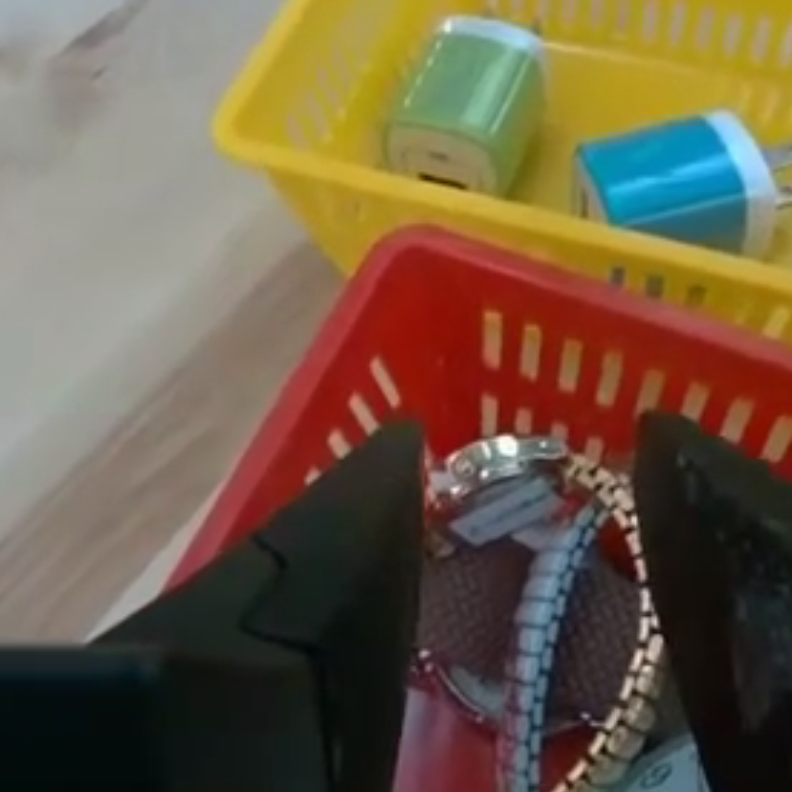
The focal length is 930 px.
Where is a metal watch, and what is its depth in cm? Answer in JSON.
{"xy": [540, 606], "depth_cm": 13.8}
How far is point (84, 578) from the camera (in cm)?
18.3
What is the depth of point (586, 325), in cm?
14.5
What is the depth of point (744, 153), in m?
0.187
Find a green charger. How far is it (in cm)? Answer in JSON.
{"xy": [469, 104], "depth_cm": 20.2}
